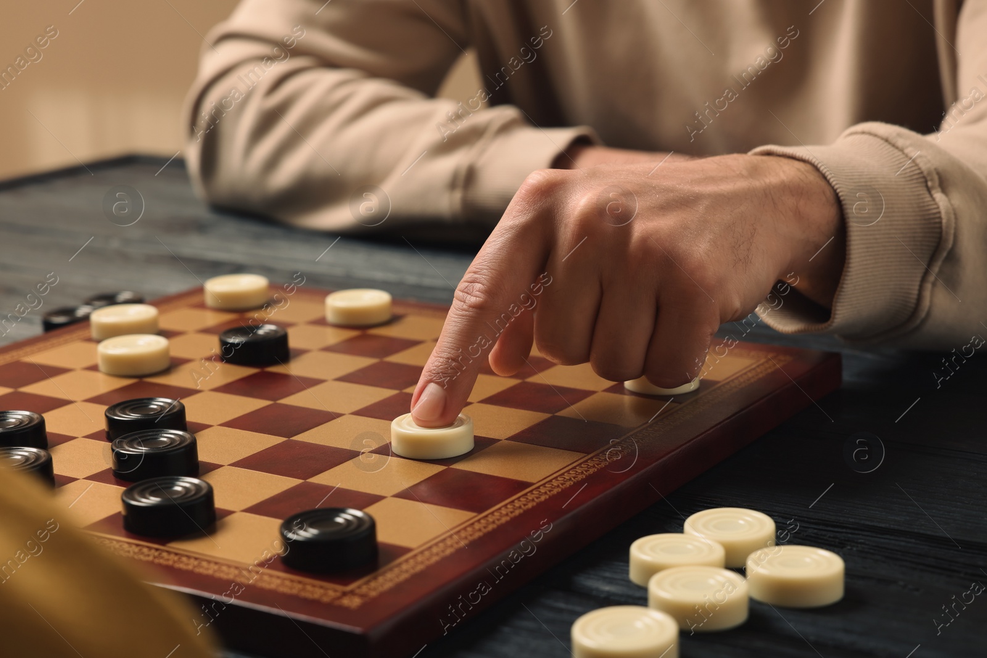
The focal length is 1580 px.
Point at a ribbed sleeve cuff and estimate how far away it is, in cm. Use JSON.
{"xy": [873, 237], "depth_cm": 59.4}
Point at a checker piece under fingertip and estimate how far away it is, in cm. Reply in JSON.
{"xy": [432, 438], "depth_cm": 50.5}
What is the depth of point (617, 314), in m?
0.535
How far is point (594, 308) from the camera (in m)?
0.540
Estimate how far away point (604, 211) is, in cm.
53.6
